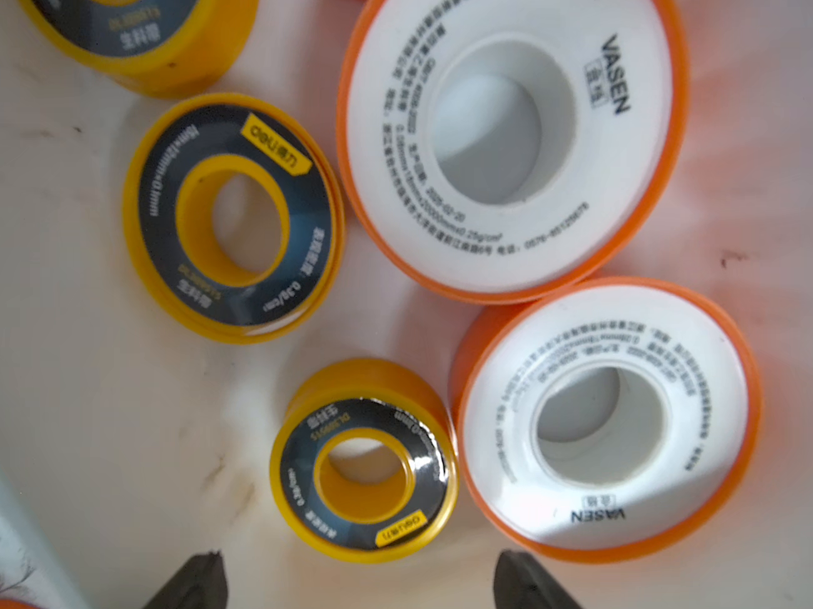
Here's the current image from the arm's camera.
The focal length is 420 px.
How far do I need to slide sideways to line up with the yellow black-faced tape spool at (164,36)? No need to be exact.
Left 5 centimetres.
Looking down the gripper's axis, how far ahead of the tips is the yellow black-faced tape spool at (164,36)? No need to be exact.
5 centimetres.
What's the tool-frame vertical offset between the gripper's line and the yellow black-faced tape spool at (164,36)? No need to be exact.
Up 10 centimetres.
